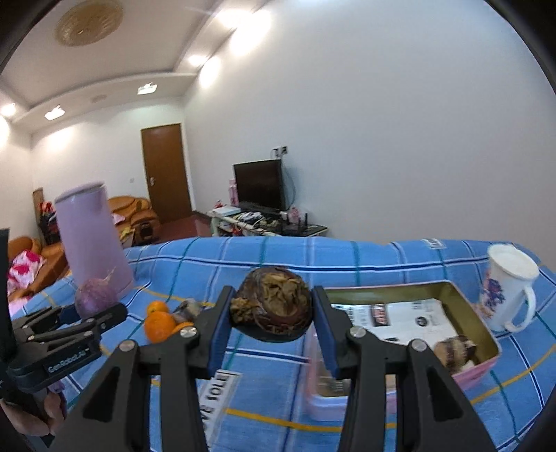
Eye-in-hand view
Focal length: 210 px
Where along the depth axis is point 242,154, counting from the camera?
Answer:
Roughly 2.3 m from the viewpoint.
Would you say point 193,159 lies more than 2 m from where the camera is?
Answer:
Yes
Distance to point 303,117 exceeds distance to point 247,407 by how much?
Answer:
Point 303,117 sits 1.3 m further back.
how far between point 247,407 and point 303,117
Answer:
Around 1.7 m.
